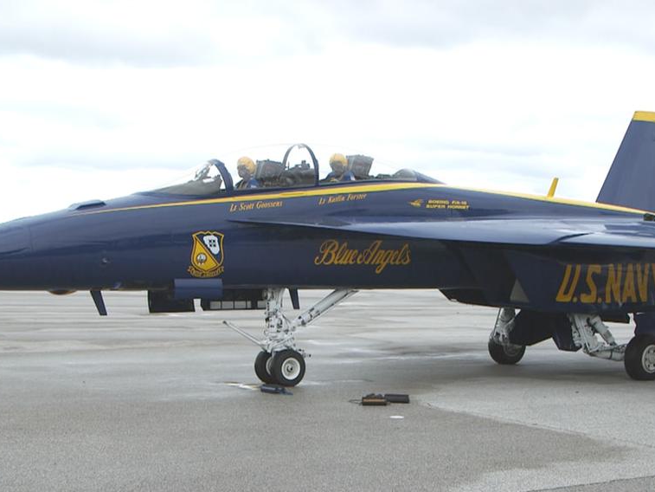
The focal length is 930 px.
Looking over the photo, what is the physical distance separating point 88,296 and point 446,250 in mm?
29794

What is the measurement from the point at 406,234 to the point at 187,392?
2.88 metres

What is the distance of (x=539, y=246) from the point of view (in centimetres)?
1053

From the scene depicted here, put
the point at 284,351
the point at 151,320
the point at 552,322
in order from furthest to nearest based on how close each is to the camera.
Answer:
1. the point at 151,320
2. the point at 552,322
3. the point at 284,351

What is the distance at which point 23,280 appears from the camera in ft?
29.2

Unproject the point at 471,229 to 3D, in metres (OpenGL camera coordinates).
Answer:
(1.62, 0.18, -10.50)

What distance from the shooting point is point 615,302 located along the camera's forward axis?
11.2m

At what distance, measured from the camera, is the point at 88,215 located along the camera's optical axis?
9.44m

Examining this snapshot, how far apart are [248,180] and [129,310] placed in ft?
54.6

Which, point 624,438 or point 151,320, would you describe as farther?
point 151,320

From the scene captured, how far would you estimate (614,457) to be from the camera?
21.8 ft

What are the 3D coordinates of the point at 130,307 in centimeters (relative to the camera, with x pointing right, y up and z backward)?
(-598, -185, -2828)

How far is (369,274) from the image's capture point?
35.2 ft

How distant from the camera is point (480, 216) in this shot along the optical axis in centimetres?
1145

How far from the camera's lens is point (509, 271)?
11.2 metres

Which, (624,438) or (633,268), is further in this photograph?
(633,268)

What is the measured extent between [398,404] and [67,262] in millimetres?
3515

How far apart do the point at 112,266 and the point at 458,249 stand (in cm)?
406

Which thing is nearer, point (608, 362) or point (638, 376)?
point (638, 376)

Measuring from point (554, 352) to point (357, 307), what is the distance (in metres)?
14.1

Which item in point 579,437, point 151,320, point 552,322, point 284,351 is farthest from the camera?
point 151,320

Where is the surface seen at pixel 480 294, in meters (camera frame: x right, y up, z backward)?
(1.96, -0.61, -11.91)

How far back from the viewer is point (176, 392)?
386 inches
